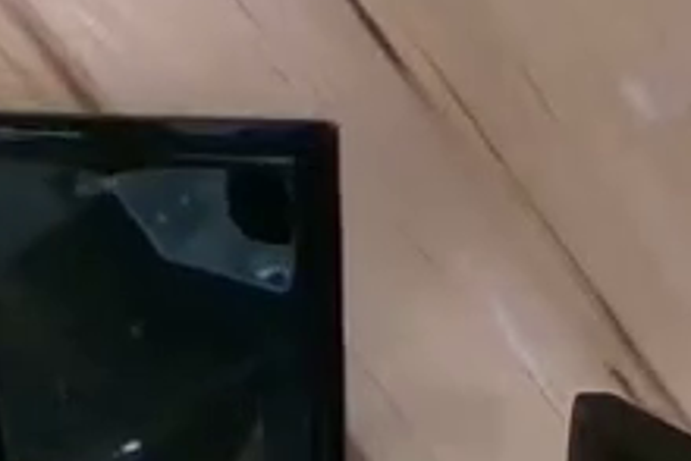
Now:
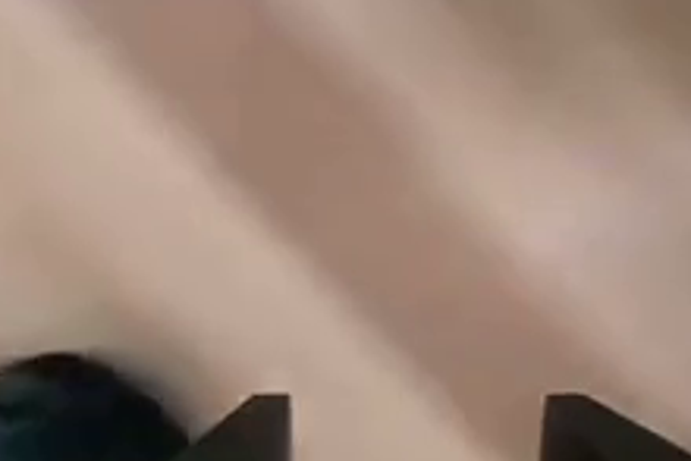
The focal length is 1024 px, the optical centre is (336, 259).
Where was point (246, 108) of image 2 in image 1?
out of view
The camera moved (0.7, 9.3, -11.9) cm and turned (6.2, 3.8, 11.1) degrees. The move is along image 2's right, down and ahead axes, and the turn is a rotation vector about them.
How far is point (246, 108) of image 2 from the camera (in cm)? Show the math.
In image 1: out of view, so can't triangulate
Depth by eye ≈ 25.2 cm
